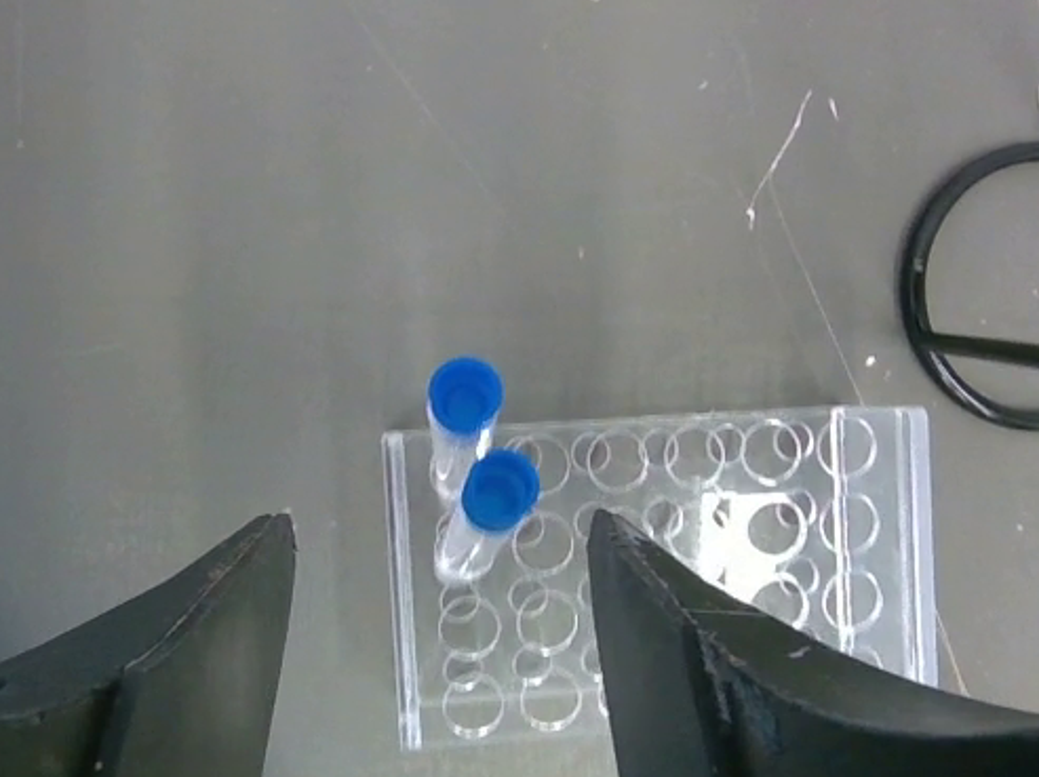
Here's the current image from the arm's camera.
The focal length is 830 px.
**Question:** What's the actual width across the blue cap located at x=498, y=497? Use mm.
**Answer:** About 14 mm across.

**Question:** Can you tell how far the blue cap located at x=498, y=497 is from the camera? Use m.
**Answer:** Somewhere near 0.142 m.

